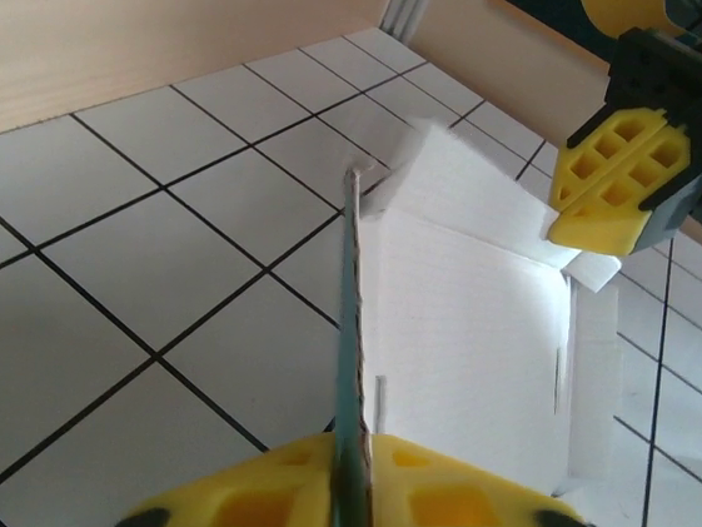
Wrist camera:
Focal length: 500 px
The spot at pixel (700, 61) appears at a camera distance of 21.7cm.
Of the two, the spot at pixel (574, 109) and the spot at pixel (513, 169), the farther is the spot at pixel (574, 109).
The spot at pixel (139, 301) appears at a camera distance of 29.2cm.
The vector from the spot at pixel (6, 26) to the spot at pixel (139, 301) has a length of 18.5cm.
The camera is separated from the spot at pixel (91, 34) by 34.9cm.
